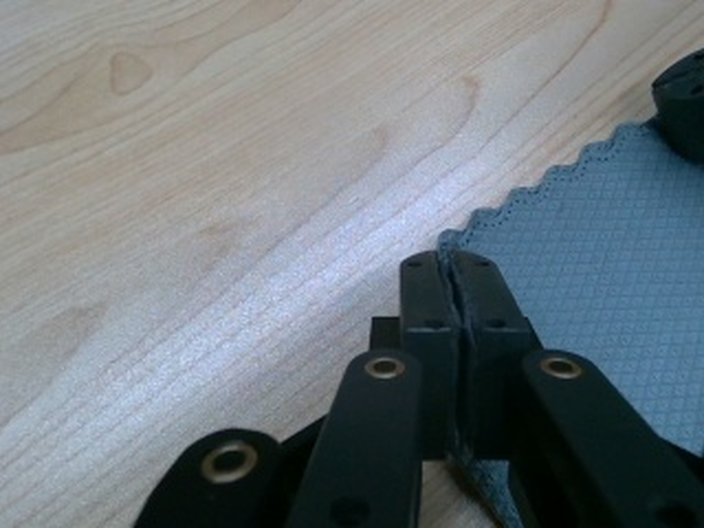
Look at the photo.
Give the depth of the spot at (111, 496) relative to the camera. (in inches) Approximately 3.9 inches
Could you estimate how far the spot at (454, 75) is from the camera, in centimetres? Approximately 14.0 centimetres
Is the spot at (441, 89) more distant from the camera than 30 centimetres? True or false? False
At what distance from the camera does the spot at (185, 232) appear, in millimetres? Approximately 121 millimetres
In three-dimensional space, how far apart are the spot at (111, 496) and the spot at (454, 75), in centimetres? Approximately 13.5 centimetres
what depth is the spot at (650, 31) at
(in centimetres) Approximately 14.8 centimetres
